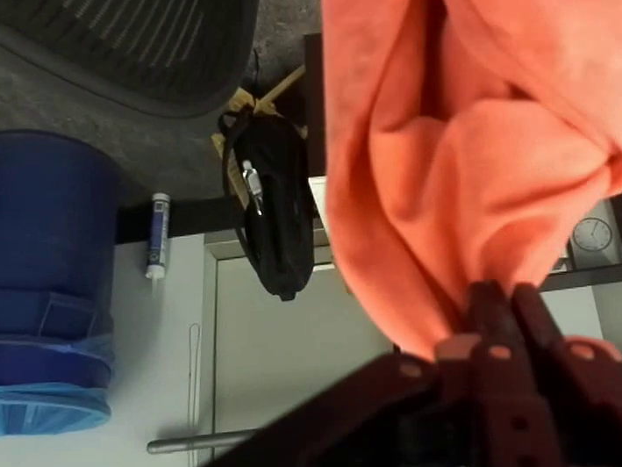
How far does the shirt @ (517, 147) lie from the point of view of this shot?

0.15 meters.

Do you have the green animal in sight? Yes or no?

No.

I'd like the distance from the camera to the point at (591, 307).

2.16 meters.

